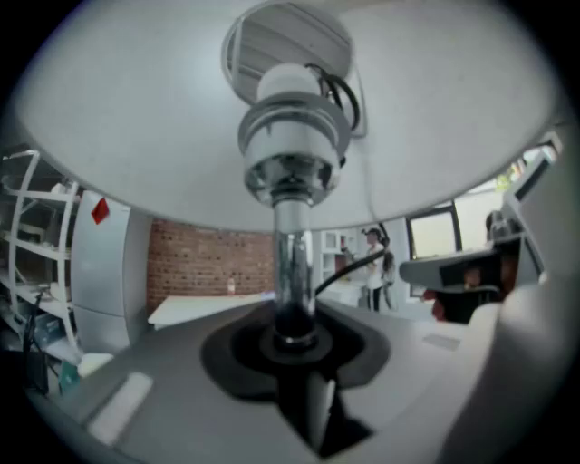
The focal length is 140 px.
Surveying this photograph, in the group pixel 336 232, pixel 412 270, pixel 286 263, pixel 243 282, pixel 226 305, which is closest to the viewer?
pixel 286 263

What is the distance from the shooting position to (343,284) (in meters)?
2.098

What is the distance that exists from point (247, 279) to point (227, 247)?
463 mm

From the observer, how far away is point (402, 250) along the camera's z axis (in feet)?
6.856

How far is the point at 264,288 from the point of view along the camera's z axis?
1.683 meters

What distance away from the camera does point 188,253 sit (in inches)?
50.05

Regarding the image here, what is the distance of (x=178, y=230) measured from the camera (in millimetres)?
1246

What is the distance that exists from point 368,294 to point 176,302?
2276 mm

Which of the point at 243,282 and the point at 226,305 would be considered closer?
the point at 226,305

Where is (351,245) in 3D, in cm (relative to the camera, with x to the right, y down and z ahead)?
(110.5, 23.8, 240.8)

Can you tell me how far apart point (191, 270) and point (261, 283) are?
0.843 m

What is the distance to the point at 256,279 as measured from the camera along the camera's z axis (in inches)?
64.82

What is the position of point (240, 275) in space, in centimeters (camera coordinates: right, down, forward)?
(-61.1, 51.5, 155.3)

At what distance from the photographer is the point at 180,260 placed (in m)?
1.216

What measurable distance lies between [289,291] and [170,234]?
171.7cm

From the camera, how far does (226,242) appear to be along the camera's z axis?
1.520m

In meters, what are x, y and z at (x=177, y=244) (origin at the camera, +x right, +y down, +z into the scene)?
(-1.224, 0.128, 1.218)

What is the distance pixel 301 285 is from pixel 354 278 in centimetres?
271.1

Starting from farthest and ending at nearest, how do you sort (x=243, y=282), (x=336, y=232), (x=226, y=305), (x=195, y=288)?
(x=336, y=232)
(x=243, y=282)
(x=195, y=288)
(x=226, y=305)

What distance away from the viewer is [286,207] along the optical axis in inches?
2.77

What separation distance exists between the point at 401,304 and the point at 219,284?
2.931m

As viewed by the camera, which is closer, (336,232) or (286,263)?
(286,263)

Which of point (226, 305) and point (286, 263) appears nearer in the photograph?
point (286, 263)
